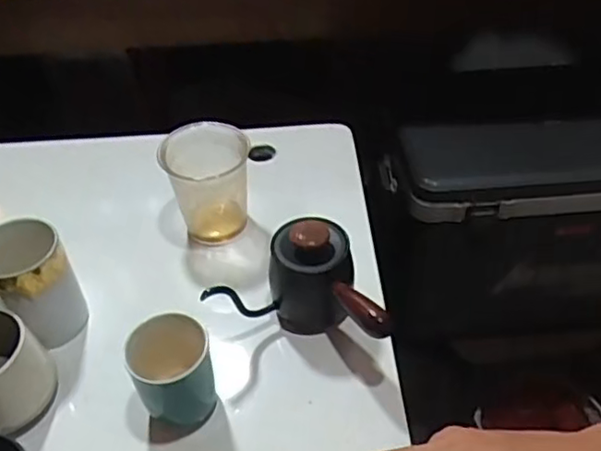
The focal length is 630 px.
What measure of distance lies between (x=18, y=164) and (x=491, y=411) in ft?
3.23

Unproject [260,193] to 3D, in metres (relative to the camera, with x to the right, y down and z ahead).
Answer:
(-0.050, -0.040, 0.793)

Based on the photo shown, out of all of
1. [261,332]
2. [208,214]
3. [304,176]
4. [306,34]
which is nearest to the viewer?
[261,332]

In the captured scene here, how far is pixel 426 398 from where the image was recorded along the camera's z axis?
4.060ft

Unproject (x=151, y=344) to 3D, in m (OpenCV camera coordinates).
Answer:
(-0.120, 0.096, 0.515)

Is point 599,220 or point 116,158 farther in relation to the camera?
point 599,220

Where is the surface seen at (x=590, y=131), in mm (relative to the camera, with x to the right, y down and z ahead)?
(471, -152, 1019)

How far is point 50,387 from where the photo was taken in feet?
1.78

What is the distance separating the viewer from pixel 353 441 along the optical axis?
51.6 cm

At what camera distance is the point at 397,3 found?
2.866 ft

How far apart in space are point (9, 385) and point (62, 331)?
82mm

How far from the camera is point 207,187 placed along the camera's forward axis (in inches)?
24.52

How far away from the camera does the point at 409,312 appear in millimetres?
1086

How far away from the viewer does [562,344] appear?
46.25 inches

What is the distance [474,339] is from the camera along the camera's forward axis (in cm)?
114.9

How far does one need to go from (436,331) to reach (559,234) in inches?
11.20

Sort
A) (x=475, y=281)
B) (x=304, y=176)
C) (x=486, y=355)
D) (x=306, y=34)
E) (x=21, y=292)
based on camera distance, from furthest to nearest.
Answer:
(x=486, y=355), (x=475, y=281), (x=306, y=34), (x=304, y=176), (x=21, y=292)

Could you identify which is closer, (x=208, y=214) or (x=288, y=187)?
(x=208, y=214)

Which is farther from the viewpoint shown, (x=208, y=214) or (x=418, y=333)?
(x=418, y=333)

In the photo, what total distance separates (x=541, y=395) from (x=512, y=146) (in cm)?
54.3

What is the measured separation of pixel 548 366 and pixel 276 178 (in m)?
0.74

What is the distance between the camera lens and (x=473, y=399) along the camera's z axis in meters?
1.25

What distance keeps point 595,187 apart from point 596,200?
0.081 ft
